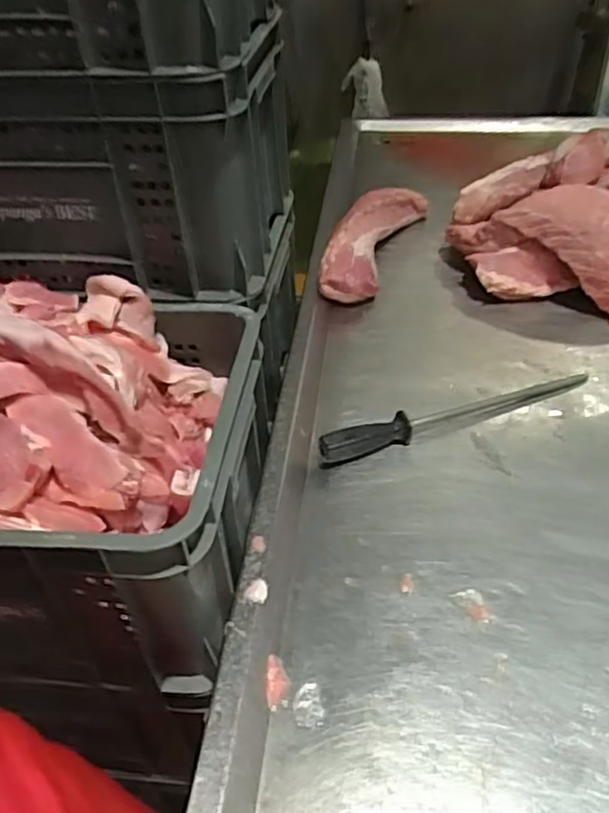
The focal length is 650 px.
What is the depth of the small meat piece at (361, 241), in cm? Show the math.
Opposite edges: (402, 187), (330, 301)
True span ≈ 24.8 cm
Apparent span = √((402 - 330)² + (301 - 187)²) = 135 px
Distance from the camera = focal length × true span / apparent span = 650 × 24.8 / 135 = 119.4 cm
